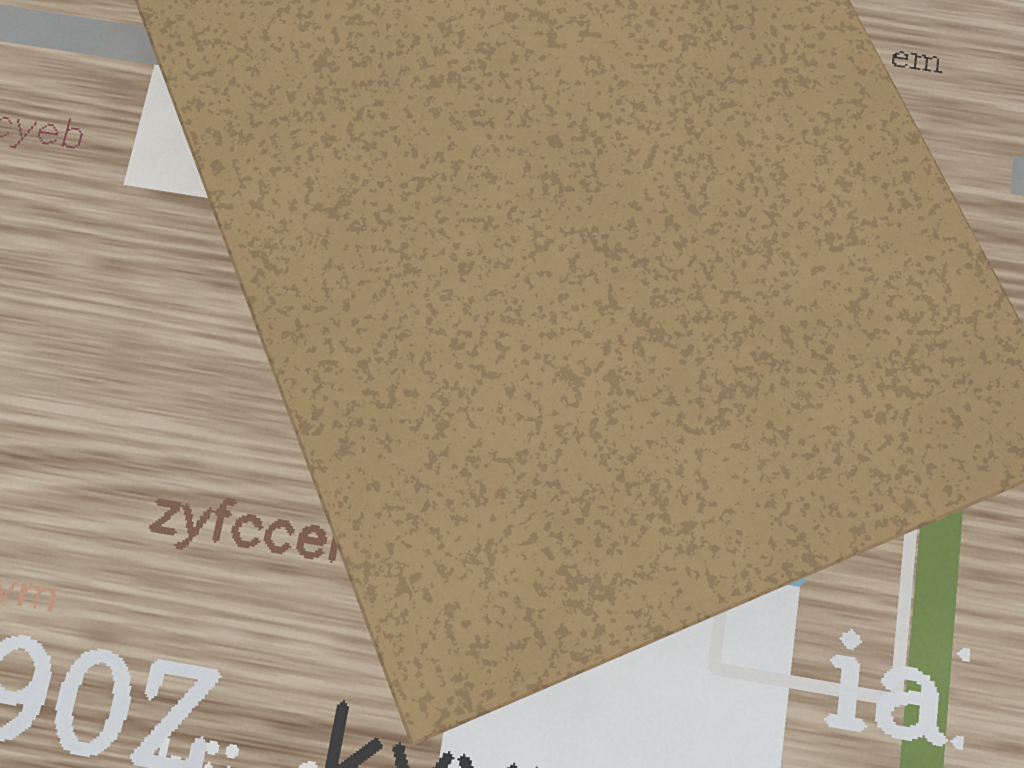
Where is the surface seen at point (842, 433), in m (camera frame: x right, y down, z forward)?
(0.066, 0.010, 0.193)

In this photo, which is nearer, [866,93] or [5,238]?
[866,93]

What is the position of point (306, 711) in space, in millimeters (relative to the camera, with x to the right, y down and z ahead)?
(-45, 71, 210)

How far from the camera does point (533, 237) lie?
0.20 metres

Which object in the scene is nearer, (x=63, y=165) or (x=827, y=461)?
(x=827, y=461)

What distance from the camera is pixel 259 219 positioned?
20.3cm

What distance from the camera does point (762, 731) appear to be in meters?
0.21

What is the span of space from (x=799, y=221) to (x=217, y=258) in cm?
13.4

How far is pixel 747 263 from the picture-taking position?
0.20 meters

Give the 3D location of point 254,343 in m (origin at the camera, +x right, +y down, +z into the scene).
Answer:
(-0.061, -0.010, 0.226)

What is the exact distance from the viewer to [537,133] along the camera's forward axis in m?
0.21

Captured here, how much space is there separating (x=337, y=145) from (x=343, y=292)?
0.03m

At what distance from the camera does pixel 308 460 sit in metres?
0.19

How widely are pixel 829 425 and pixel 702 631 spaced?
0.06m

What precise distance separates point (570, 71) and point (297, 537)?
4.72 inches

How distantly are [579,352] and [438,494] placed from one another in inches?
1.60

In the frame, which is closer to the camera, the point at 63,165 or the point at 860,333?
the point at 860,333

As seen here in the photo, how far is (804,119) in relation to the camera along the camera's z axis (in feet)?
0.68

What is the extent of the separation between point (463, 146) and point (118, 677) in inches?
5.45

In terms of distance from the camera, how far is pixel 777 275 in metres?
0.20

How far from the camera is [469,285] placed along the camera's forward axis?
0.20 m
